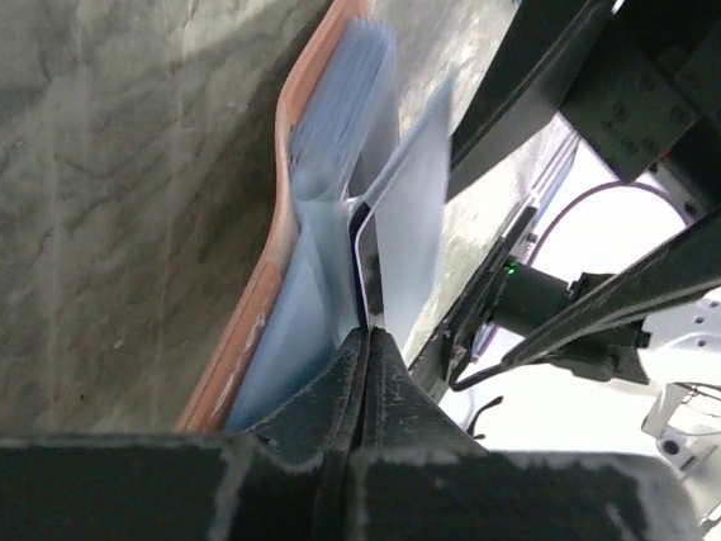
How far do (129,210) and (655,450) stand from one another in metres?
0.963

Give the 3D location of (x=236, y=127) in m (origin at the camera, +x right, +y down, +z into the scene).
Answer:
(-0.031, -0.036, 0.139)

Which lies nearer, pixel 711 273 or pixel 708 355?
pixel 711 273

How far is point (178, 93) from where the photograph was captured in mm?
120

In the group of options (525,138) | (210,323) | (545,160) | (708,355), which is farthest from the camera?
(545,160)

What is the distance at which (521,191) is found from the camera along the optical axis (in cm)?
49.4

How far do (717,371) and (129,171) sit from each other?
41.0cm

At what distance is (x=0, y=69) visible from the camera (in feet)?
0.290

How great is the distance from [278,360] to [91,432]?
0.202 ft

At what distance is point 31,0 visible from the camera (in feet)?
0.290

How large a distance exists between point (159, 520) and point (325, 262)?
89 mm

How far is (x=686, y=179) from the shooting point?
17.5cm

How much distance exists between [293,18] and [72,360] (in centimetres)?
9.8

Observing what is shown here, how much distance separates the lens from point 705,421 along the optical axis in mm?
816

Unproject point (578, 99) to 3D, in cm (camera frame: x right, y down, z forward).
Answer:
(7.7, -6.1, 18.9)

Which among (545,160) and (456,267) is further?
(545,160)

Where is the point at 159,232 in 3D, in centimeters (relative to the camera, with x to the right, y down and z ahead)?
(-4.7, -0.9, 13.0)

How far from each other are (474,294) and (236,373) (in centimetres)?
37.4

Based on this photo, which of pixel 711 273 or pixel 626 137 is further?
pixel 626 137

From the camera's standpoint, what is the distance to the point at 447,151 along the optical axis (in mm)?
159

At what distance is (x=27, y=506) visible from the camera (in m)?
0.033

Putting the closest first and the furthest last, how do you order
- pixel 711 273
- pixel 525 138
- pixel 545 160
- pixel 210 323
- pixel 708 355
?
1. pixel 711 273
2. pixel 210 323
3. pixel 525 138
4. pixel 708 355
5. pixel 545 160

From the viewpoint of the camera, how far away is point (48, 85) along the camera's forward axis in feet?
0.315
